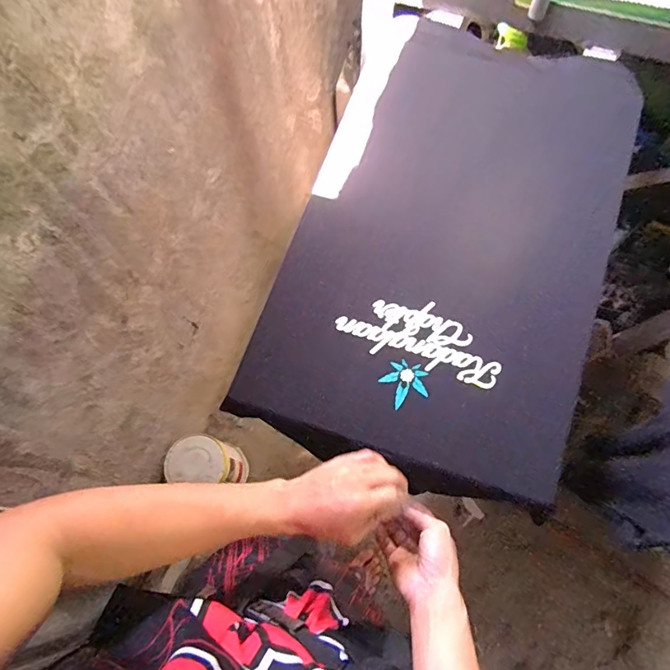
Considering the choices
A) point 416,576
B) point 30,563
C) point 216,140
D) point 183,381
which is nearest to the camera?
point 30,563

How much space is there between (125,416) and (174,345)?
214 mm

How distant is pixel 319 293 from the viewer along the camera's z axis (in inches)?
24.87

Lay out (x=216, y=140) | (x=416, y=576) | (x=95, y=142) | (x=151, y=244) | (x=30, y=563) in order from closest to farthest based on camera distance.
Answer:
(x=30, y=563), (x=416, y=576), (x=95, y=142), (x=151, y=244), (x=216, y=140)

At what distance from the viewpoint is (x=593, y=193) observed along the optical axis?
2.243 ft

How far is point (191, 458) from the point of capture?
4.032 ft

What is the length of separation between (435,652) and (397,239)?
0.508m

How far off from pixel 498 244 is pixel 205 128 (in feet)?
2.407

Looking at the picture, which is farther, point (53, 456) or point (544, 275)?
point (53, 456)

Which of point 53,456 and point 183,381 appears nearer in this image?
point 53,456

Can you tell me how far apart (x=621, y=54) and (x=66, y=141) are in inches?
33.65

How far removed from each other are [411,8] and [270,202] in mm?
751

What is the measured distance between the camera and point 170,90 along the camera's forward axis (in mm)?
936

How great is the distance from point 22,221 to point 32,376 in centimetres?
23.8

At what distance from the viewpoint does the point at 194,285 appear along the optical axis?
1.212 metres

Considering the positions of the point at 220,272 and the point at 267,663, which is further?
the point at 220,272

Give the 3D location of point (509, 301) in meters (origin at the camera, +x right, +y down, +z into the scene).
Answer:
(0.234, -0.041, 0.625)

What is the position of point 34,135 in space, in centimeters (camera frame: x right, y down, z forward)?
(-40.4, -26.3, 69.0)

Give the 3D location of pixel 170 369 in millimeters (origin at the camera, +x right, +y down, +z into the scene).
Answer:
(-414, 97, 1211)

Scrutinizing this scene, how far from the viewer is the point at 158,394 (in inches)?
46.38

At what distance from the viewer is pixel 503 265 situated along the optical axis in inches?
25.57

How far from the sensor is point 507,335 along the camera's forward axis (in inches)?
23.61

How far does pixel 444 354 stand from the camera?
59.1 cm
